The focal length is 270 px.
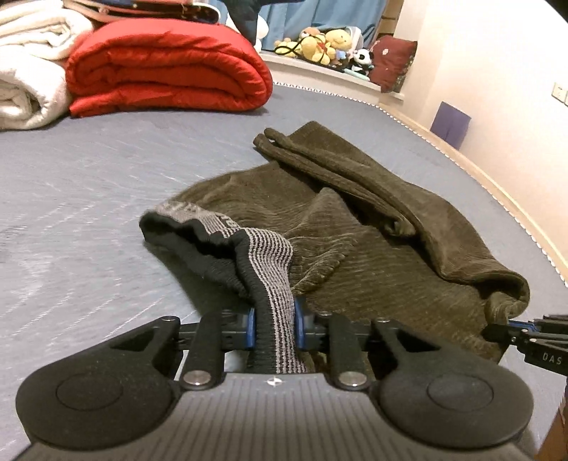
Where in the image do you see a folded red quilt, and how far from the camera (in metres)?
(167, 67), 0.537 metres

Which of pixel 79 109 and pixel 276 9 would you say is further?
pixel 276 9

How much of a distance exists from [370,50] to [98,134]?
1.676m

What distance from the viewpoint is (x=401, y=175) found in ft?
2.019

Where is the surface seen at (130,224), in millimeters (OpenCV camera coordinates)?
(-182, -15, 288)

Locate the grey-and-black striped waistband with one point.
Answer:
(270, 255)

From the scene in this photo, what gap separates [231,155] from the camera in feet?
1.579

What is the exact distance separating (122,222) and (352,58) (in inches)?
65.50

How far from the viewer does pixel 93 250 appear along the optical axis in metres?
0.242

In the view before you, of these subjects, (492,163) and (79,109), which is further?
(492,163)

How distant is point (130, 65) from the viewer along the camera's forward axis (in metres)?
0.488

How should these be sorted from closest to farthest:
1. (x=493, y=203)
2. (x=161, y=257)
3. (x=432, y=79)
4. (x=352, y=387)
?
(x=352, y=387), (x=161, y=257), (x=493, y=203), (x=432, y=79)

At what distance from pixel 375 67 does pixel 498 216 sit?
1.198 m

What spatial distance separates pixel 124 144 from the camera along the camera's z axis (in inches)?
17.20

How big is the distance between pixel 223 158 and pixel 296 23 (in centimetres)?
172.4

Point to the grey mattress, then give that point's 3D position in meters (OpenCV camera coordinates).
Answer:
(89, 177), at (-0.302, -0.094, 0.336)

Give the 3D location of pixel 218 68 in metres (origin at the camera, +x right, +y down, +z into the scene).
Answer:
(-0.158, -0.440, 0.580)

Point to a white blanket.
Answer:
[25,71]

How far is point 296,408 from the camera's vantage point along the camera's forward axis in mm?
50

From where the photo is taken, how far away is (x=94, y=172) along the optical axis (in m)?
0.349

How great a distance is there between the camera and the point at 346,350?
0.075m
